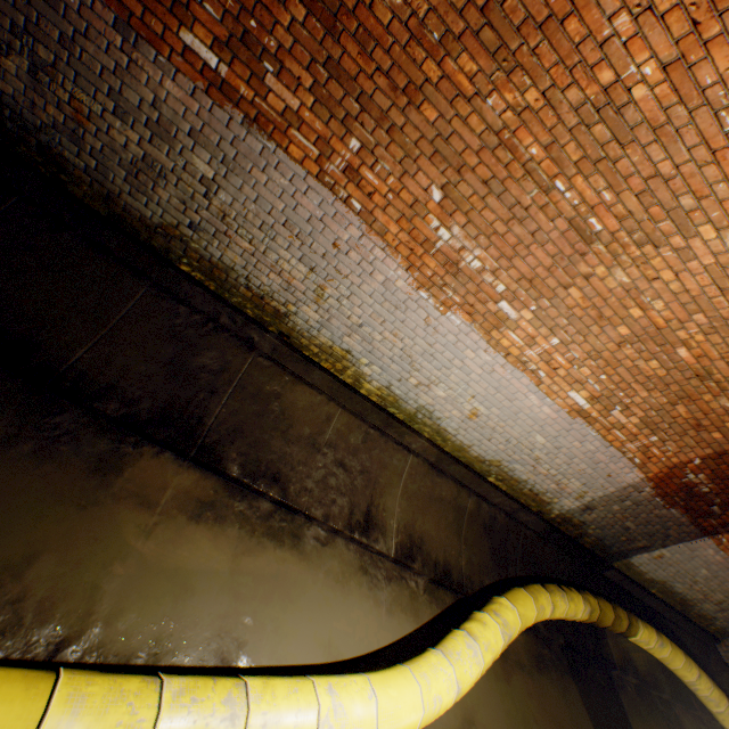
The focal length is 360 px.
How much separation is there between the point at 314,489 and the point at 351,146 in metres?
3.36

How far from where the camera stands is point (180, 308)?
3.86 meters

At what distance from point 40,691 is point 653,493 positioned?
6.89 m

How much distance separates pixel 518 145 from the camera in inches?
107

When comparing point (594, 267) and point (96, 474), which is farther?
point (594, 267)

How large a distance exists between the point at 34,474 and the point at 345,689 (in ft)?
8.74

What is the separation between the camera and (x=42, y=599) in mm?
2291

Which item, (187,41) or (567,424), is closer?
(187,41)

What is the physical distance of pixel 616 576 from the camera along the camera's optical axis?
6836 millimetres

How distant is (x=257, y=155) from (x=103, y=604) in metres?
3.58

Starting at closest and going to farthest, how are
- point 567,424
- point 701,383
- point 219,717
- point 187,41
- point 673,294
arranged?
point 219,717, point 187,41, point 673,294, point 701,383, point 567,424

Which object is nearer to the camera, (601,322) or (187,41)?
(187,41)

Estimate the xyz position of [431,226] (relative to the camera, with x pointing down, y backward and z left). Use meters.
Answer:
(-1.26, -3.33, -0.61)

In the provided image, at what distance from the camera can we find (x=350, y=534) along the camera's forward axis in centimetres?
400

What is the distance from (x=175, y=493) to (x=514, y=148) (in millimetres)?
3932

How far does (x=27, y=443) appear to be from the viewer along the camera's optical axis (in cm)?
271

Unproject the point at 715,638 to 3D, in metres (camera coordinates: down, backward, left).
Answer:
(6.18, -8.23, -7.93)

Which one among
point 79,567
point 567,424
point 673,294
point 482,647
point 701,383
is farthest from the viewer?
point 567,424

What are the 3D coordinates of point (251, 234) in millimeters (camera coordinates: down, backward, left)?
(-1272, -3555, 1105)

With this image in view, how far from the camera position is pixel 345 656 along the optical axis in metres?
3.31

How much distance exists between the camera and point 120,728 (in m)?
1.71

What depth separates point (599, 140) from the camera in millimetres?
2490

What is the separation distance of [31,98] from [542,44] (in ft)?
12.9
